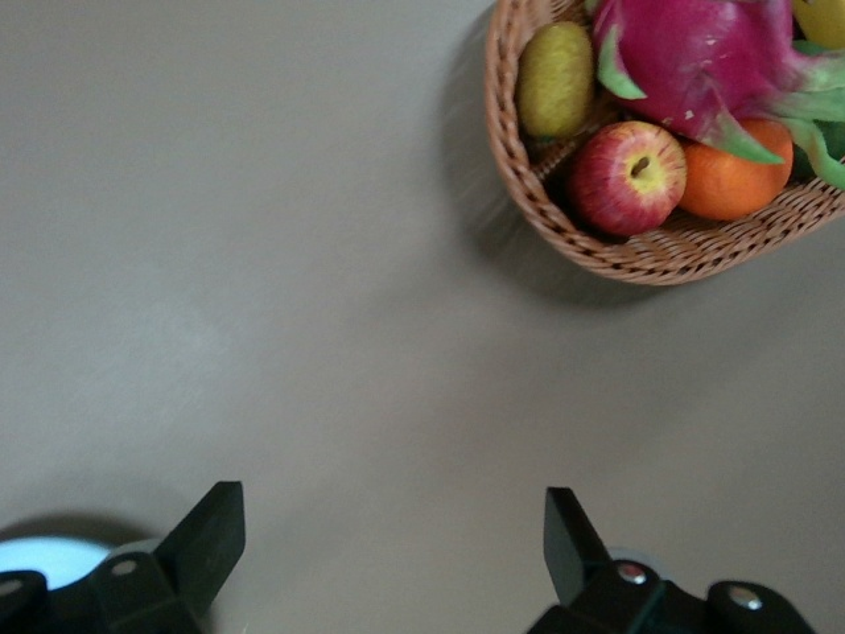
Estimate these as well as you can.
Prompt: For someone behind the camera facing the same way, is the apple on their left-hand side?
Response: No

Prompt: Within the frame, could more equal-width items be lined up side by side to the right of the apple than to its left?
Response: No

